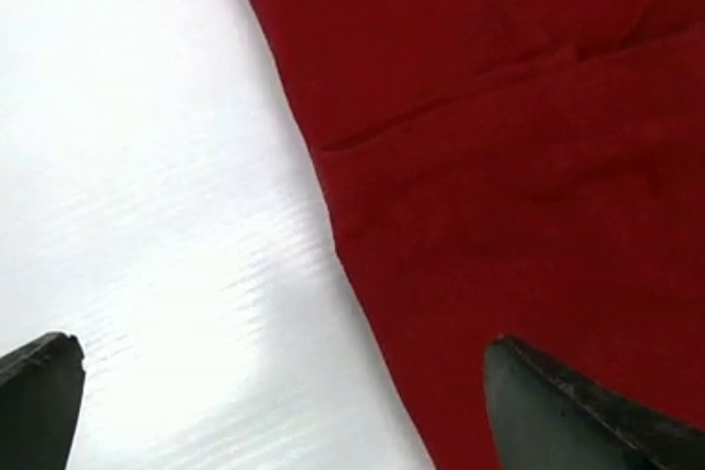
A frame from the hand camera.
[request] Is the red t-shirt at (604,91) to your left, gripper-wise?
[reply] No
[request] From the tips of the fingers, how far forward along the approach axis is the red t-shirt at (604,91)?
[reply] Still 14.1 cm.
